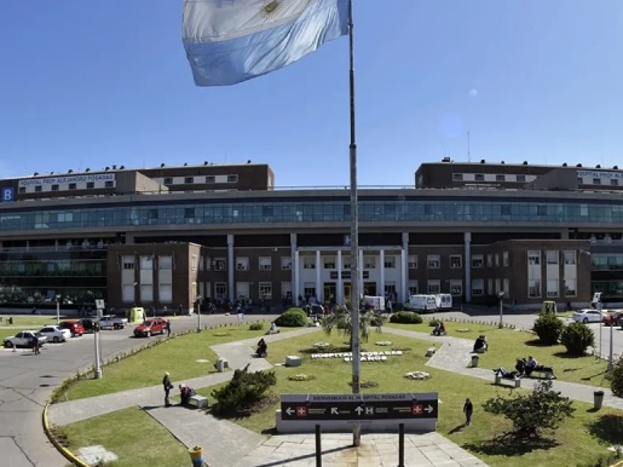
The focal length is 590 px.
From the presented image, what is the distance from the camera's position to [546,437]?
21615 millimetres

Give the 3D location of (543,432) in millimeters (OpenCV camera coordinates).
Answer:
(8819, 7557, 22034)

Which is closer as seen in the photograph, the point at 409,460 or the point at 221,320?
the point at 409,460

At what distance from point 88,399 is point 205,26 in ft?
65.2

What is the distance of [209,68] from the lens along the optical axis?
17913 mm

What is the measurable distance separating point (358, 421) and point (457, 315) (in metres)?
55.0

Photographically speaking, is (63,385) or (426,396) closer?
(426,396)

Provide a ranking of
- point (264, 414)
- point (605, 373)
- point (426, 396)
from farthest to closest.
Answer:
point (605, 373), point (264, 414), point (426, 396)

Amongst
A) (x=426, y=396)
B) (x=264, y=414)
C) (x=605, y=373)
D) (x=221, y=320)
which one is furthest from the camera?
(x=221, y=320)

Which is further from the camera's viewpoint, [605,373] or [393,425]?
[605,373]

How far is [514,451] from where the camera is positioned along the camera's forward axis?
20.2m

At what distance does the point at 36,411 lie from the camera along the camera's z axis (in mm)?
27905

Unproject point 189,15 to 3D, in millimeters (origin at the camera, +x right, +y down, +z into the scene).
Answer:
(-3622, -6493, 17680)

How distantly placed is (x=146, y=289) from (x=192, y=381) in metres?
50.1

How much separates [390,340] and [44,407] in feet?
89.6

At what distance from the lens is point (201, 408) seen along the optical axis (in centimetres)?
2722

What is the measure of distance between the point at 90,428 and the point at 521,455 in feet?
55.4

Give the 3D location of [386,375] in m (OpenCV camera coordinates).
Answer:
(4.33, 8.18, 33.79)

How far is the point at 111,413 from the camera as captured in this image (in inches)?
1055

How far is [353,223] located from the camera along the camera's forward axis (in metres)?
20.8

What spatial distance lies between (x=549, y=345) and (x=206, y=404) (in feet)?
91.0

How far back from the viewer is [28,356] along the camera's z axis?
44.9 m

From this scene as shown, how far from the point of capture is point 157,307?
3171 inches
